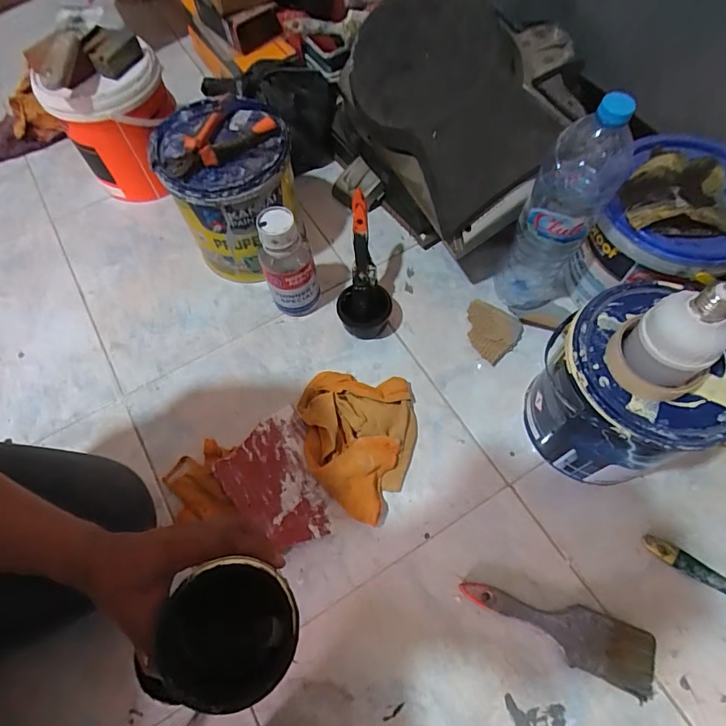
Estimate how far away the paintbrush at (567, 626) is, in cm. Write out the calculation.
Opposite edges: (460, 583), (654, 680)
True span across the view ~ 24.7 cm
Apparent span = sqrt((654 - 460)**2 + (680 - 583)**2) = 217 px
Focal length ~ 460 px
Depth = focal length * true span / apparent span = 460 * 24.7 / 217 = 52.4 cm
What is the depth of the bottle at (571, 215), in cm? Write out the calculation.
Opposite edges: (629, 94), (506, 306)
True span across the view ~ 30.8 cm
Apparent span = sqrt((629 - 506)**2 + (306 - 94)**2) = 245 px
Depth = focal length * true span / apparent span = 460 * 30.8 / 245 = 57.8 cm
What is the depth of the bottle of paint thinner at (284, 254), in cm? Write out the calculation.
Opposite edges: (270, 206), (303, 315)
True span across the view ~ 16.4 cm
Apparent span = sqrt((303 - 270)**2 + (315 - 206)**2) = 114 px
Depth = focal length * true span / apparent span = 460 * 16.4 / 114 = 66.2 cm
